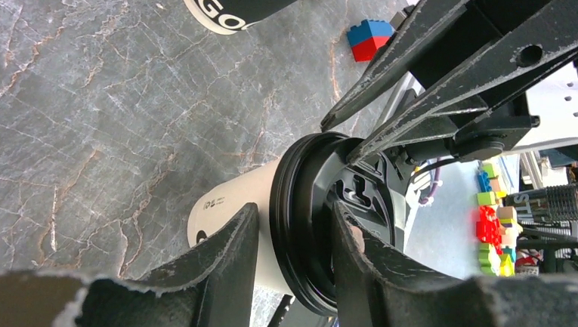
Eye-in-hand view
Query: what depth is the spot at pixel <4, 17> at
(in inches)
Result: 6.7in
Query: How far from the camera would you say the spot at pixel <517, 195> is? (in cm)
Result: 79.6cm
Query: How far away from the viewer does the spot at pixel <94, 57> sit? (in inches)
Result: 7.8in
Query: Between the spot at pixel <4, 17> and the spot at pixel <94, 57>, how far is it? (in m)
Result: 0.041m
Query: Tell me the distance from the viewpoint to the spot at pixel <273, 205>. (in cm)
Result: 13.5cm
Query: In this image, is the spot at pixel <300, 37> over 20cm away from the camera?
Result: Yes
